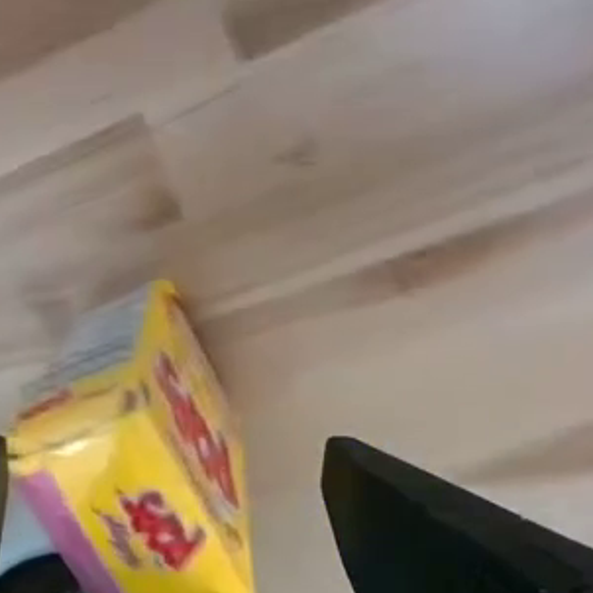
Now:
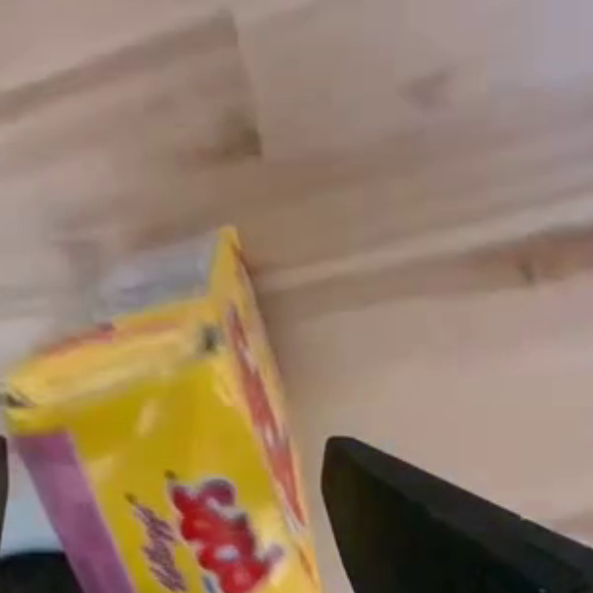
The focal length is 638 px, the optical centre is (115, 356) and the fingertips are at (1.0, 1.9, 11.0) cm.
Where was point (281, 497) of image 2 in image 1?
[215, 492]
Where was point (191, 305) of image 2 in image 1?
[120, 370]
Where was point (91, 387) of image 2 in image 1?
[58, 439]
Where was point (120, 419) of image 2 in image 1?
[81, 458]
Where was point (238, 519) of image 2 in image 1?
[169, 515]
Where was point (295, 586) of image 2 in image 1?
[218, 554]
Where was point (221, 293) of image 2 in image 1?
[150, 347]
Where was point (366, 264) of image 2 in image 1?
[277, 291]
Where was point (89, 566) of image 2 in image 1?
[76, 559]
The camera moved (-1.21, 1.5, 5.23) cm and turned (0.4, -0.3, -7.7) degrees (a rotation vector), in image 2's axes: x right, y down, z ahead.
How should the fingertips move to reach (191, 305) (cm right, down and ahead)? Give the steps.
Same point in image 1: (120, 370)
Lens distortion: small
Without the rotation = (120, 370) rotated by (-0.4, 0.3, 7.7) degrees = (121, 375)
Shift in x = 121 − 191 = -70 px
Pixels from centre = 121 − 115 = 6 px
Depth = (focal length × move right − pixels from centre × move ahead) / shift = (638 × (-1.21) − 6 × 5.23) / (-70) = (-771.98 − 31.38) / (-70) = -803.36 / (-70) = 11.5 cm
Right of the camera = (x − centre x) × depth / focal length = (191 − 115) × 11.5 / 638 = 1.4 cm
Down from the camera = (y − centre y) × depth / focal length = (305 − 356) × 11.5 / 638 = -0.9 cm
From the fingertips = (right, down, depth) − fingertips = (1.4, -0.9, 11.5) − (1.0, 1.9, 11.0) = (0.4, -2.8, 0.5) cm
Between the fingers? no
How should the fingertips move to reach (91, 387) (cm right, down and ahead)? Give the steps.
Same point in image 1: (58, 439)
Lens distortion: small
Without the rotation = (58, 439) rotated by (-0.4, 0.3, 7.7) degrees = (50, 435)
Shift in y = 435 − 387 = 48 px
Pixels from centre = 435 − 356 = 79 px
Depth = (focal length × move down − pixels from centre × move ahead) / shift = (638 × 1.5 − 79 × 5.23) / 48 = (957 − 413.17) / 48 = 543.83 / 48 = 11.3 cm
Right of the camera = (x − centre x) × depth / focal length = (91 − 115) × 11.3 / 638 = -0.4 cm
Down from the camera = (y − centre y) × depth / focal length = (387 − 356) × 11.3 / 638 = 0.5 cm
From the fingertips = (right, down, depth) − fingertips = (-0.4, 0.5, 11.3) − (1.0, 1.9, 11.0) = (-1.4, -1.4, 0.3) cm
Between the fingers? maybe
